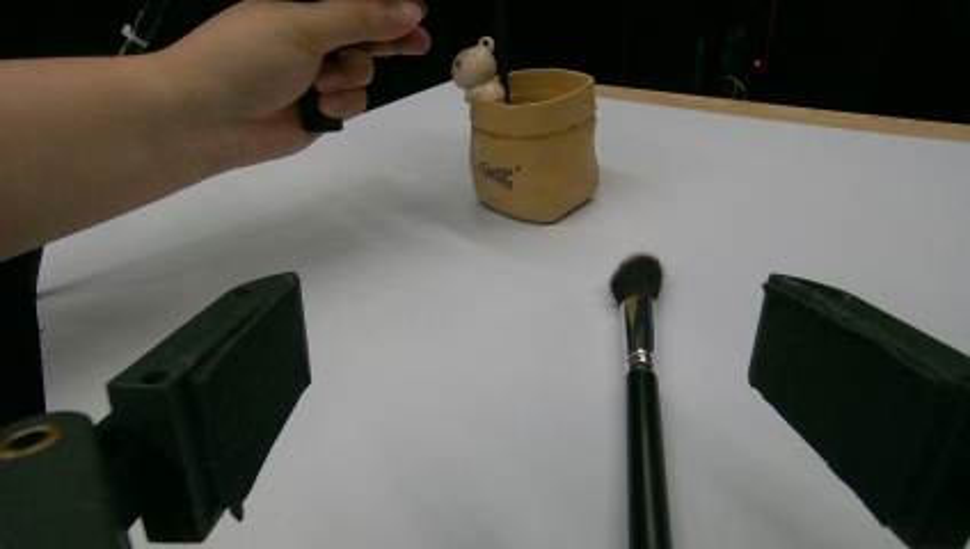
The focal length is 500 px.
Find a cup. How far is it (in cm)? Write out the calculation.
Location: (534, 142)
Edges: (472, 146), (593, 146)
Size in pixels = 593 - 472 = 121 px
Physical size ≈ 7.5 cm
Depth = focal length · physical size / size in pixels = 500 · 7.5 / 121 = 31.0 cm
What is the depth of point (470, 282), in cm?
27.3
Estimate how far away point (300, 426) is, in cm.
20.5
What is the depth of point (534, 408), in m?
0.195
